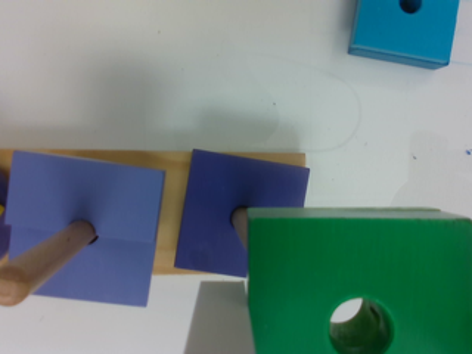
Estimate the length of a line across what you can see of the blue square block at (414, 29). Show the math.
Physical span ≈ 6.9 cm
Endpoints: (354, 19), (453, 36)
Apparent span = √((453 - 354)² + (36 - 19)²) = 100 px
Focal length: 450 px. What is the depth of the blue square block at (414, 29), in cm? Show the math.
Distance = focal length × physical span / apparent span = 450 × 6.9 / 100 = 31.1 cm
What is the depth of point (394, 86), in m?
0.336
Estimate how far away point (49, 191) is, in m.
0.231
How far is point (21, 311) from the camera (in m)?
0.321
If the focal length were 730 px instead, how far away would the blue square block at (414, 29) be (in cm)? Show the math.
Distance = focal length × physical span / apparent span = 730 × 6.9 / 100 = 50.4 cm
